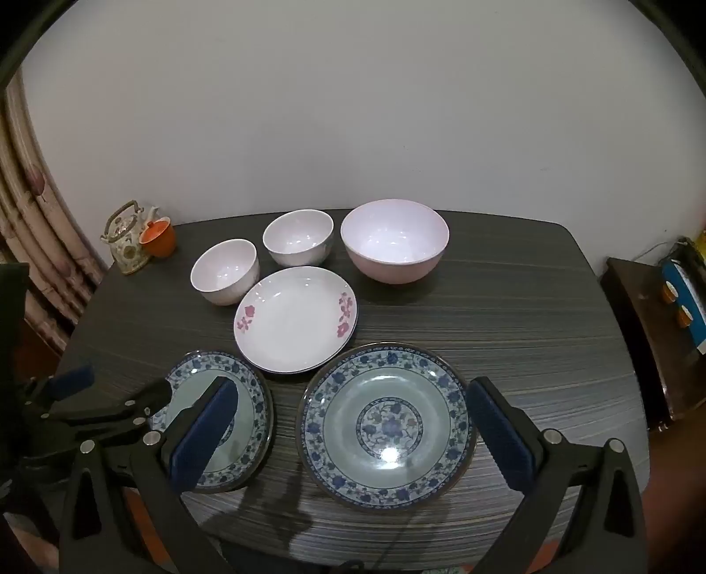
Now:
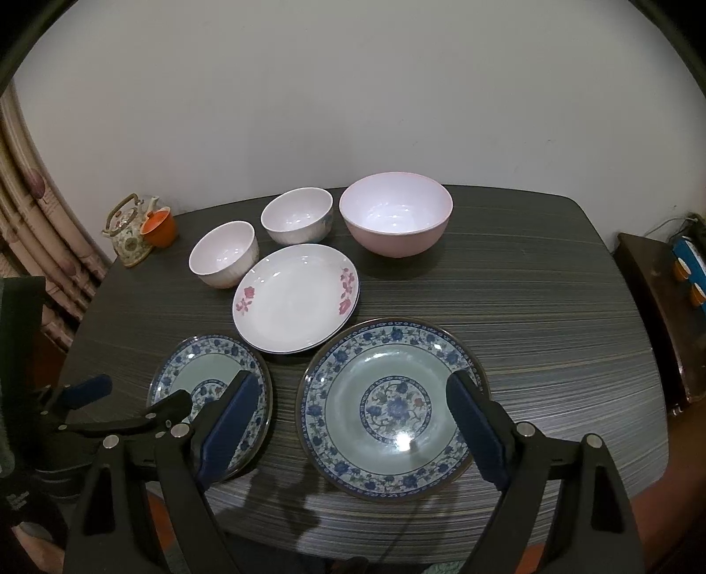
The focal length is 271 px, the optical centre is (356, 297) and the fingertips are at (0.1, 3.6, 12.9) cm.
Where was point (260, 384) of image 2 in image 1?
[261, 401]
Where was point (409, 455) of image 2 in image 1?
[402, 470]
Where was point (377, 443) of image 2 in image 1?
[372, 459]
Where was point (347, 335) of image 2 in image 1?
[345, 358]
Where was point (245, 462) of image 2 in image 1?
[247, 475]
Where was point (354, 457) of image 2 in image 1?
[351, 471]
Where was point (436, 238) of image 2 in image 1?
[432, 266]
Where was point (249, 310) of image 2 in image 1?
[249, 328]
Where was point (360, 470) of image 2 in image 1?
[356, 484]
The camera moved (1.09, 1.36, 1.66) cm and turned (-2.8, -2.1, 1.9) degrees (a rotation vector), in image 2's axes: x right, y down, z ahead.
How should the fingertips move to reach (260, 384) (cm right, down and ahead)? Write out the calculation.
In image 1: (261, 401)
Lens distortion: too large to triangulate
Estimated depth ≈ 27.4 cm
Right of the camera ≈ -10.5 cm
Down from the camera ≈ 9.5 cm
From the fingertips = (right, down, depth) - fingertips = (-10.5, 9.5, 27.4) - (0.1, 3.6, 12.9) = (-10.6, 5.9, 14.5) cm
Between the fingers? no
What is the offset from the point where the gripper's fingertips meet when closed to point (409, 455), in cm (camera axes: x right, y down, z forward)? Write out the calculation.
In image 1: (402, 470)
Lens distortion: too large to triangulate
Estimated depth ≈ 22.2 cm
Right of the camera ≈ 5.0 cm
Down from the camera ≈ 14.9 cm
From the fingertips = (right, down, depth) - fingertips = (5.0, 14.9, 22.2) - (0.1, 3.6, 12.9) = (4.9, 11.3, 9.3) cm
Between the fingers? no
